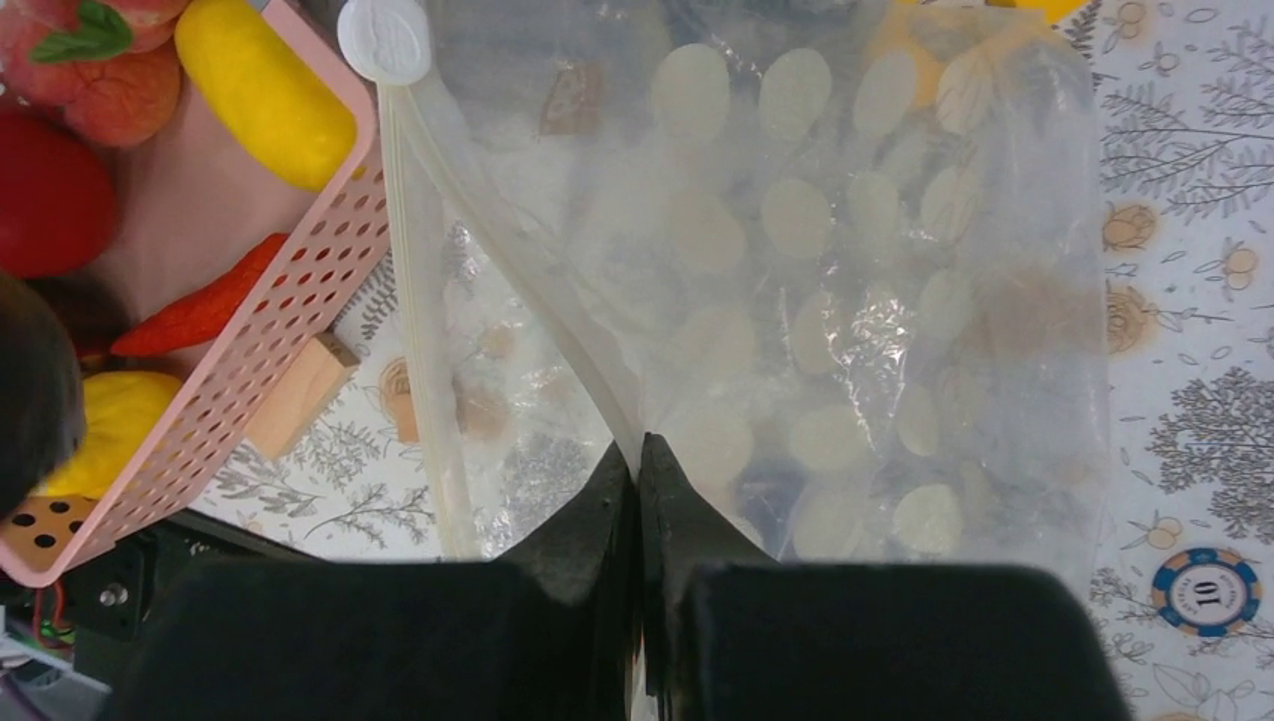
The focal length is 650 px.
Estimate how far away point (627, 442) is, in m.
0.14
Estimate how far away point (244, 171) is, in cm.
34.3
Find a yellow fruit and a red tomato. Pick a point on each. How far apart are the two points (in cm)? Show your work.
Yellow fruit: pixel (129, 394), depth ≈ 32.7 cm
Red tomato: pixel (59, 211), depth ≈ 31.1 cm
Gap in the image plane ≈ 9.2 cm
Depth gap = 32.7 − 31.1 = 1.6 cm
Total distance = √(gap in the image plane² + depth gap²) = √(9.2² + 1.6²) = 9.3 cm
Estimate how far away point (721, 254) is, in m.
0.30
